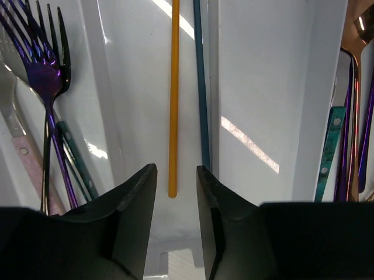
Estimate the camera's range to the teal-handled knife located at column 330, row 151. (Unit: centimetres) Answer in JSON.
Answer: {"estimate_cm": 19.9}
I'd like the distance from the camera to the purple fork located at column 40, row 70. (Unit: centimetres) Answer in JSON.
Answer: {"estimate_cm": 15.4}
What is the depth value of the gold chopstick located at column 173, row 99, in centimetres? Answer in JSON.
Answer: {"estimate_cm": 17.8}
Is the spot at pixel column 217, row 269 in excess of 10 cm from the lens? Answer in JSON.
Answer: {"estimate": false}
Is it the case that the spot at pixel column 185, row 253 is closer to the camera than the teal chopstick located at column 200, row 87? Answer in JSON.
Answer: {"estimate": false}
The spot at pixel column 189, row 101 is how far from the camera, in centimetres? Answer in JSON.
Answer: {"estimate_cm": 18.1}
